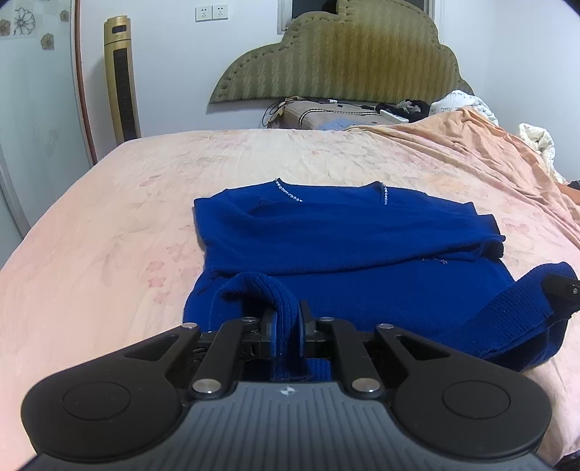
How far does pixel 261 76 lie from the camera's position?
1275mm

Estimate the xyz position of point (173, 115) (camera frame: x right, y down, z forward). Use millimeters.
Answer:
(-631, -689, 1289)

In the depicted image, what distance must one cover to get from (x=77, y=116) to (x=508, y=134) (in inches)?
77.05

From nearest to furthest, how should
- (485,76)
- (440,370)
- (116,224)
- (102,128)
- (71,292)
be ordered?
(440,370) → (71,292) → (116,224) → (102,128) → (485,76)

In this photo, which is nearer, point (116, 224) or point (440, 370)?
point (440, 370)

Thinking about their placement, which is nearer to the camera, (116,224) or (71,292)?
(71,292)

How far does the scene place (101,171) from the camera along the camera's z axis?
0.51 m

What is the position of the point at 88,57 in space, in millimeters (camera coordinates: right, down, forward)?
(-1069, -985, 897)

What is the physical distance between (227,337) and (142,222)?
1.141 feet

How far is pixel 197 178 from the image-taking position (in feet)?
1.57

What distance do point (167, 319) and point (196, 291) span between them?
41mm

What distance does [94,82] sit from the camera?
1001 millimetres

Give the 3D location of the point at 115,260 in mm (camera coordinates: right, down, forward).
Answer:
(-221, 26, 297)

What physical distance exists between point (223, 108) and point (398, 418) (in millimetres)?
1564

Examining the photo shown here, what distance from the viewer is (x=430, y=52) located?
136.0cm

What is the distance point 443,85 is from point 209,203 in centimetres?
206.0

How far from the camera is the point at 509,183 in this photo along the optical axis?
506 millimetres

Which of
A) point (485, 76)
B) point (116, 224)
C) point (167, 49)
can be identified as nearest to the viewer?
point (116, 224)

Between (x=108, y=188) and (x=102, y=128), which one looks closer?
(x=108, y=188)

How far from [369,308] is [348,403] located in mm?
214

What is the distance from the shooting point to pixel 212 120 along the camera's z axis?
1.38 meters

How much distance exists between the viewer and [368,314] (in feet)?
0.82

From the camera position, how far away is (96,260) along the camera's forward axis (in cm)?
29.4
